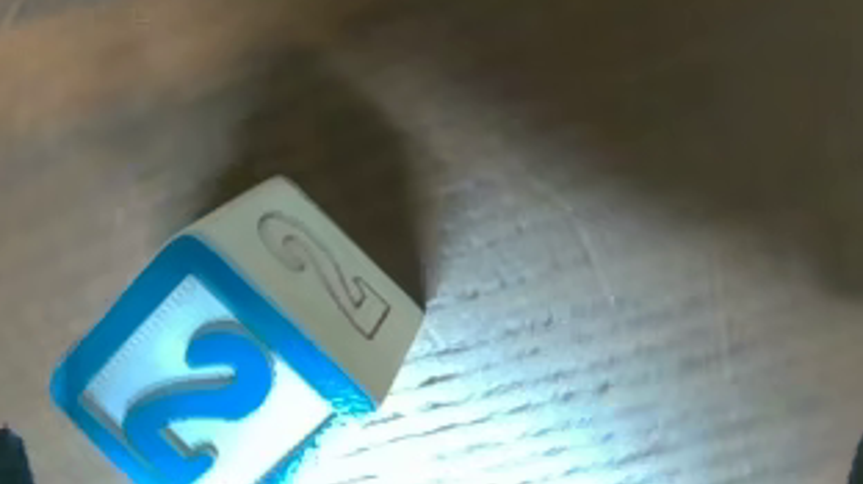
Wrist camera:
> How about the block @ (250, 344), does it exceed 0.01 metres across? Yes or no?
Yes.
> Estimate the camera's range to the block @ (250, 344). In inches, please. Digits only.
4
